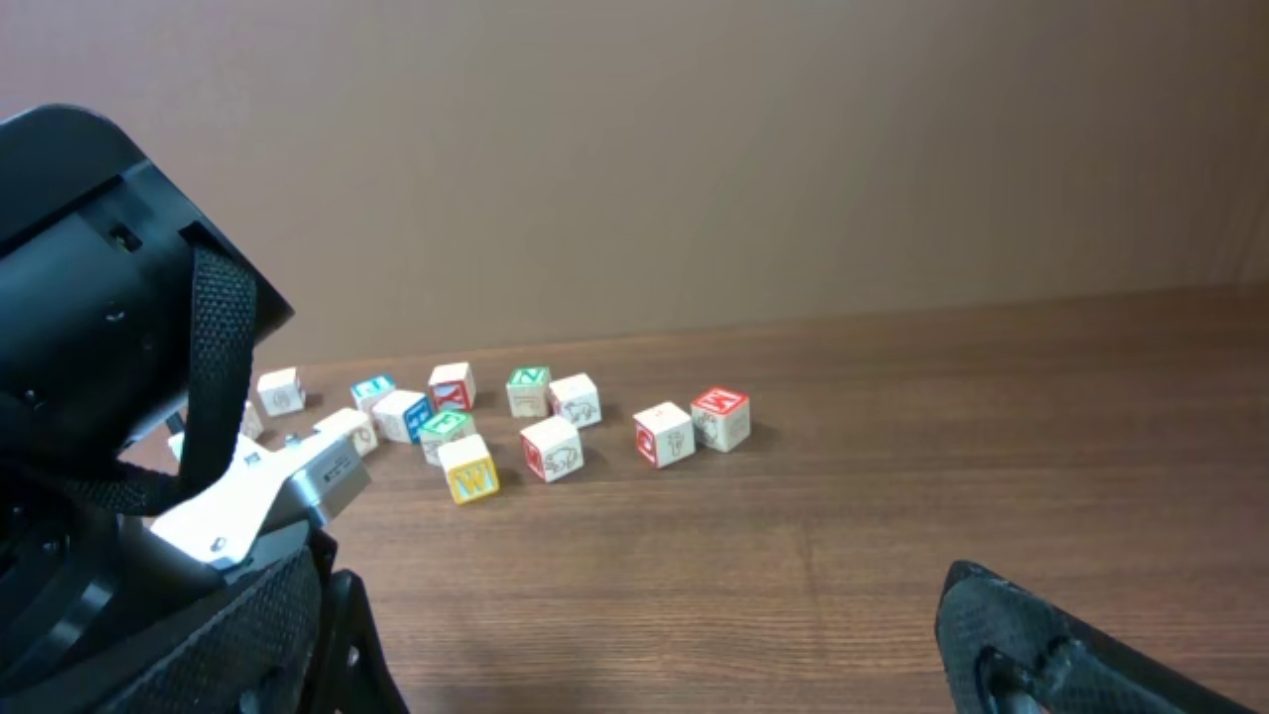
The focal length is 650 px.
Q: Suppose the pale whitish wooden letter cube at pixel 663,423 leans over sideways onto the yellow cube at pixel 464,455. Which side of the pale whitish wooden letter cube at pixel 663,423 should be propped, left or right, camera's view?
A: Left.
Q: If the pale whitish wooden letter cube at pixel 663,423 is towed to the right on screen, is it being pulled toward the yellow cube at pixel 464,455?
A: No.
